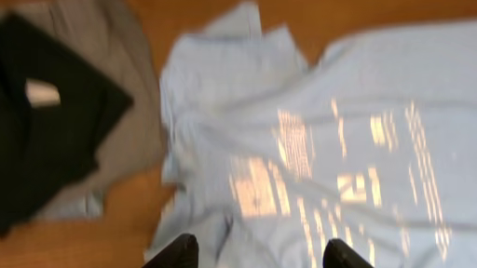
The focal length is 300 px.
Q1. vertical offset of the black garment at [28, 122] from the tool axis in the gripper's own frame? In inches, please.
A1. Go 2.0 in down.

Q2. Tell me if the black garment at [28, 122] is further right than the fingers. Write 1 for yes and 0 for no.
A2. 0

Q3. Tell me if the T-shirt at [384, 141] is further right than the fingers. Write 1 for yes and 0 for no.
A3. 1

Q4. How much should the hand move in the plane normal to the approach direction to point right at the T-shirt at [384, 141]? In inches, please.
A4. You'd move 7.4 in right and 5.3 in down.

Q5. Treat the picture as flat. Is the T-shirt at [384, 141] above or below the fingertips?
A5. The T-shirt at [384, 141] appears above the fingertips in the picture.

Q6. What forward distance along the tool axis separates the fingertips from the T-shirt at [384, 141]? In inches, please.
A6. About 13.9 in.

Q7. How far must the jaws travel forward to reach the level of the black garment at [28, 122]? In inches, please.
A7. About 8.9 in, forward only.

